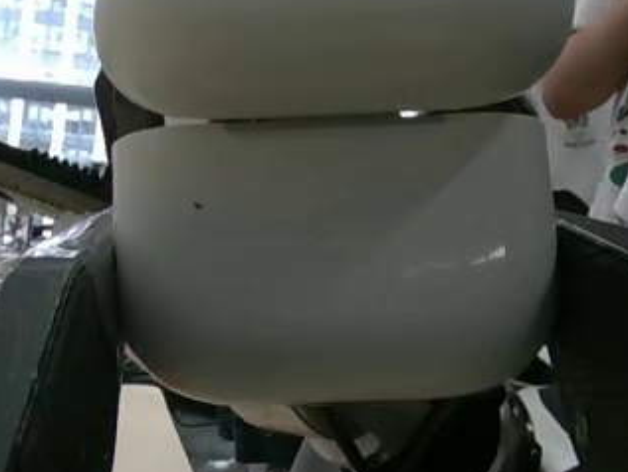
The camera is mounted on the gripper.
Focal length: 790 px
Question: Say the depth of the point at (191, 268).
Answer: 9.0 centimeters

Question: Give me the depth of the case @ (335, 242).
Answer: 9.0 centimeters

Question: i need the depth for the point at (143, 260)
Answer: 9.1 centimeters

Question: Quick one: depth of the point at (365, 393)?
Answer: 9.2 centimeters

Question: the depth at the point at (379, 181)?
Answer: 9.0 centimeters

Question: Checking: how far is the point at (331, 209) from my camera right now?
Answer: 9.0 centimeters

Question: In three-dimensional space, how far apart are the point at (236, 298) and the case @ (335, 242)?
Answer: 1.3 centimeters

Question: I'd like to know the distance between the point at (331, 209) and the point at (379, 181).
Answer: 0.6 centimeters

